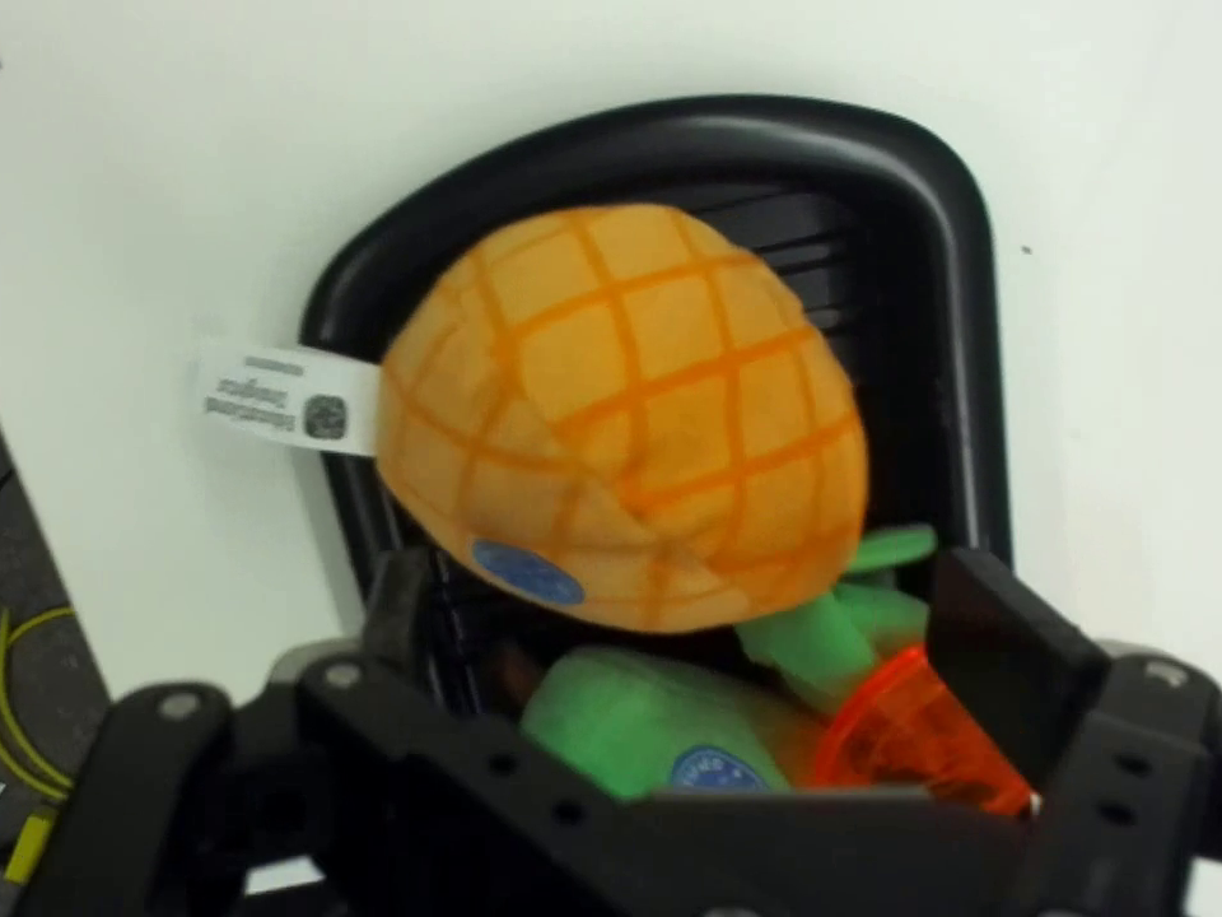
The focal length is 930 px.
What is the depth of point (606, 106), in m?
0.215
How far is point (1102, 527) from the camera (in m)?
0.248
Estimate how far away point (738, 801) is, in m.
0.097
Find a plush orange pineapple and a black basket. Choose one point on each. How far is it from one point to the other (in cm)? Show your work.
Plush orange pineapple: pixel (623, 456), depth ≈ 14.8 cm
Black basket: pixel (821, 180), depth ≈ 19.8 cm
Gap in the image plane ≈ 7.7 cm
Depth gap = 19.8 - 14.8 = 5.0 cm
Distance = √(gap in the image plane² + depth gap²) = √(7.7² + 5.0²) = 9.2 cm
